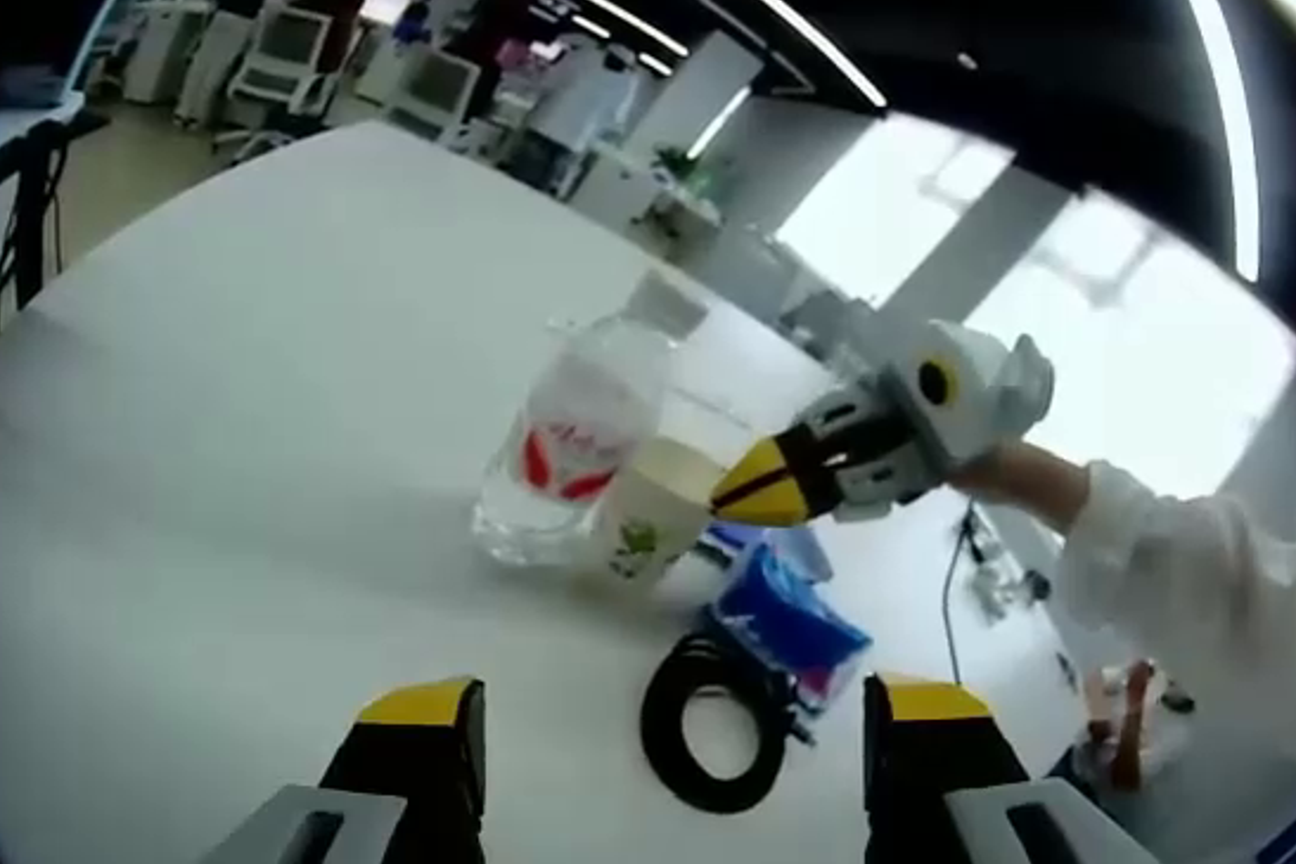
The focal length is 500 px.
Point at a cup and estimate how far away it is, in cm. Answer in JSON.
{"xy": [652, 507], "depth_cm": 27.0}
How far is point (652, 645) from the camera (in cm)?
29.8
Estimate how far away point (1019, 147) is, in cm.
232.7
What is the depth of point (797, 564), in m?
0.448
